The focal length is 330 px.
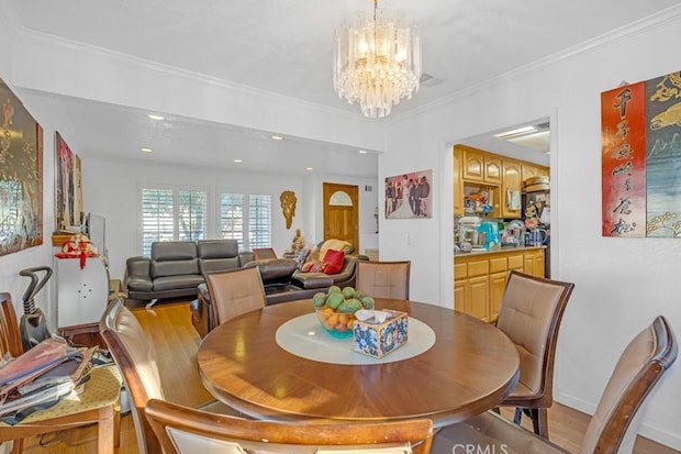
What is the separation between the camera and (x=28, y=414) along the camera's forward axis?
1.32 metres

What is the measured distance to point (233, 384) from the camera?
1061 mm

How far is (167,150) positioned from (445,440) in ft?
17.8

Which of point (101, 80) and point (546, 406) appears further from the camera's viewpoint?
point (101, 80)

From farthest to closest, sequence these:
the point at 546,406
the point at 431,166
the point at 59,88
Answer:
the point at 431,166 > the point at 59,88 > the point at 546,406

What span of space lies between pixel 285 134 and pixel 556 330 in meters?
2.55

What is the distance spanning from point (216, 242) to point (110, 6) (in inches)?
188

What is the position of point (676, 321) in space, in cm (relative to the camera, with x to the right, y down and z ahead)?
(191, 54, 186)

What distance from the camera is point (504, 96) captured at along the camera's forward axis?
2.63 m

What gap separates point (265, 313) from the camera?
1.90 metres

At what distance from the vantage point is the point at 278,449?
55 centimetres

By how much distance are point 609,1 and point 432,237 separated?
2.05 m

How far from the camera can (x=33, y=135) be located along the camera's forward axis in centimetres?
233

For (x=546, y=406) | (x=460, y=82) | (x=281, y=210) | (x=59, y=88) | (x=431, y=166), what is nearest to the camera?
(x=546, y=406)

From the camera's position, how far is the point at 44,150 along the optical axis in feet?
9.04

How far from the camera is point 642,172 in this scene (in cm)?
193

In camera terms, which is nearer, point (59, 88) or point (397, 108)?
point (59, 88)

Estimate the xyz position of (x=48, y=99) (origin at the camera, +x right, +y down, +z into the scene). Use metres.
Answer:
(-2.54, -1.11, 2.81)

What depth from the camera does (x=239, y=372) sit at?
45.2 inches

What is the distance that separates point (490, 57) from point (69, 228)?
4127 millimetres

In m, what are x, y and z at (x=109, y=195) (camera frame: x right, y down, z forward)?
(-4.25, -0.59, 5.96)

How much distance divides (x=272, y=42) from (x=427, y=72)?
119 centimetres

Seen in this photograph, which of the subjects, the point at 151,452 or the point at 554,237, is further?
the point at 554,237
